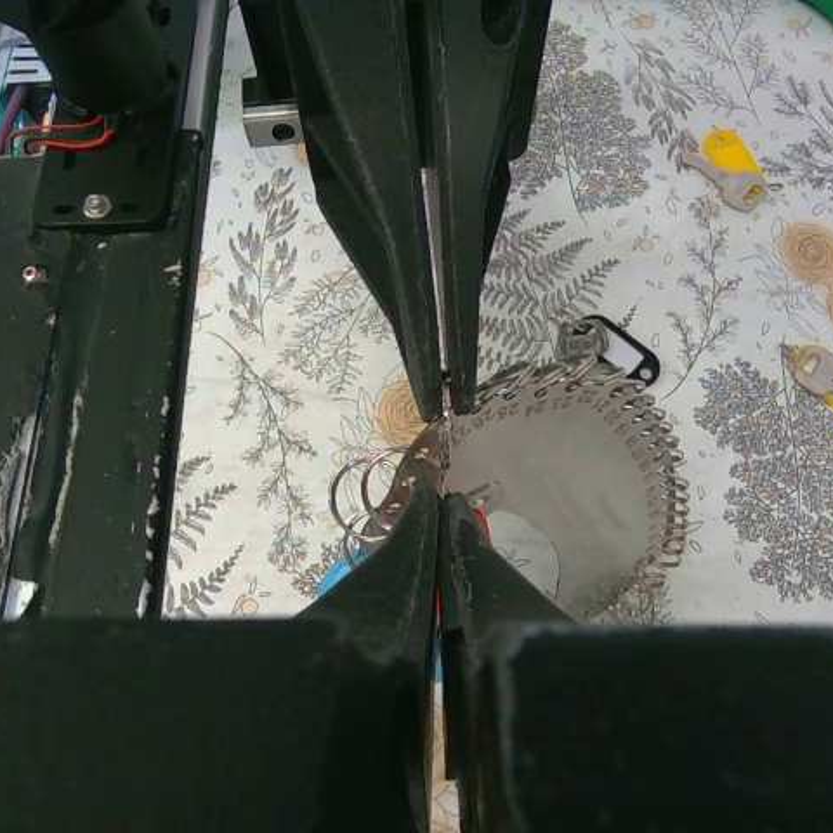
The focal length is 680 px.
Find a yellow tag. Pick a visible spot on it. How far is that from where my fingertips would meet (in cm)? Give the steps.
Where the fingertips would meet: at (440, 509), depth ≈ 14.9 cm
Yellow tag: at (724, 148), depth ≈ 39.3 cm
Forward = object depth − fingertip depth = 39.3 − 14.9 = 24.4 cm
Right of the fingertips ≈ 16.5 cm
Down from the fingertips ≈ -18.0 cm
Straight-line distance = √(forward² + right² + down²) = √(24.4² + 16.5² + (-18.0)²) = 34.5 cm
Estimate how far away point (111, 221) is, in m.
0.356
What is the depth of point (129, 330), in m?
0.342
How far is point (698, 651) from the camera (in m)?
0.033
